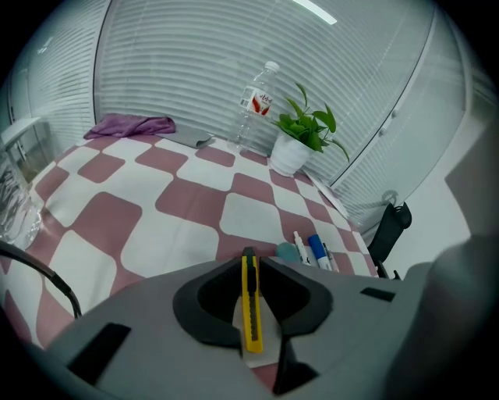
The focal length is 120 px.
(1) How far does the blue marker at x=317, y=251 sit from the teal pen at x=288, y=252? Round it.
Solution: 3 inches.
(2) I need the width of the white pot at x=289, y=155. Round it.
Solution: 3 inches.
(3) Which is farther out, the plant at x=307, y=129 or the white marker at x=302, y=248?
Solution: The plant.
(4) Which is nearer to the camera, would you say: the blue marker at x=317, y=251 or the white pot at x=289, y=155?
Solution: The blue marker.
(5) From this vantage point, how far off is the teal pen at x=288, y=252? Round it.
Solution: 5 inches.
